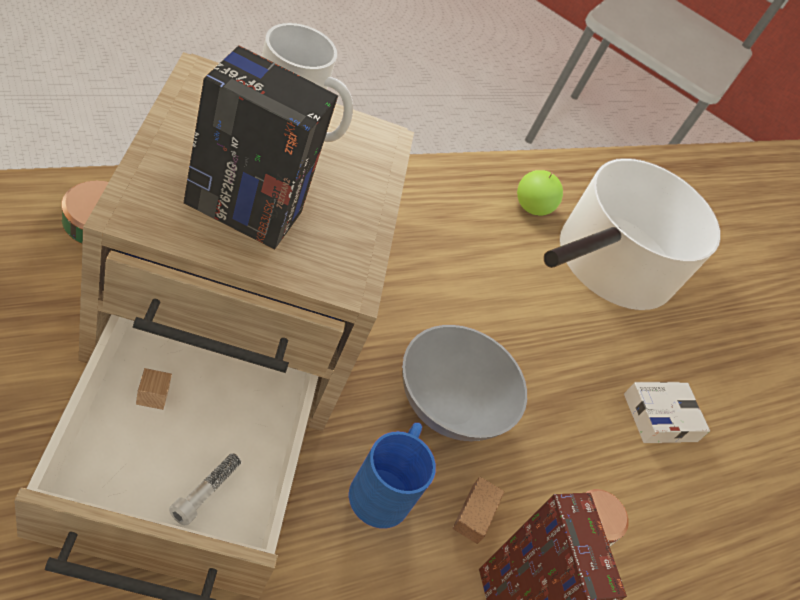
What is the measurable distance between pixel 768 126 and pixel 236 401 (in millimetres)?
2776

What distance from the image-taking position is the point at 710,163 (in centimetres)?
153.1

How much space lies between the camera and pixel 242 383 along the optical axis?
0.908 m

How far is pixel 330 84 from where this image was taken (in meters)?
0.816

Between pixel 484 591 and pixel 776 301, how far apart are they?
2.489 feet

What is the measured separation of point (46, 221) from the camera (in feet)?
3.236

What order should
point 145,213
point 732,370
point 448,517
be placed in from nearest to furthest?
point 145,213 → point 448,517 → point 732,370

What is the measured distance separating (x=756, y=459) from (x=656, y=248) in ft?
1.207

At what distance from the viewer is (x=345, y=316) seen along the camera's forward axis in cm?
77.5

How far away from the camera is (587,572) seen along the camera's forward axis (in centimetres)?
70.6

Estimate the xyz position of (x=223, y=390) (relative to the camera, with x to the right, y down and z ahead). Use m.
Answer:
(-0.190, 0.098, 0.895)

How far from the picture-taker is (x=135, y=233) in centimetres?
74.5

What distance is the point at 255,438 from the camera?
87.2 cm

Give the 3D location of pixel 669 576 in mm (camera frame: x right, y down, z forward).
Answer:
(308, 316, 947)

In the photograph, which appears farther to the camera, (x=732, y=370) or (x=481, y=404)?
(x=732, y=370)

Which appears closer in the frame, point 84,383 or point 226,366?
point 84,383

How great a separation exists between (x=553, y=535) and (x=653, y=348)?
50.5 cm
